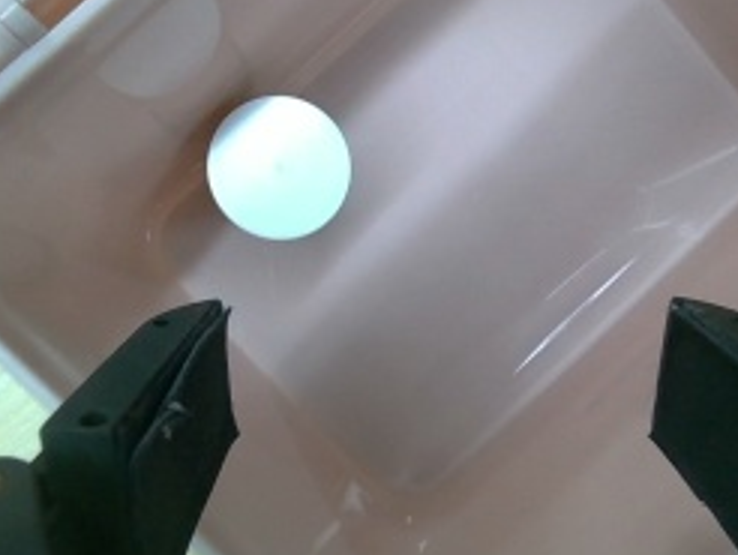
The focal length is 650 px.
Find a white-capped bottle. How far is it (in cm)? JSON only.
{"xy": [280, 169], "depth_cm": 18.0}
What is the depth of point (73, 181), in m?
0.16
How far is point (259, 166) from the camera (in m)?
0.18
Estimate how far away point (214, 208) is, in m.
0.23
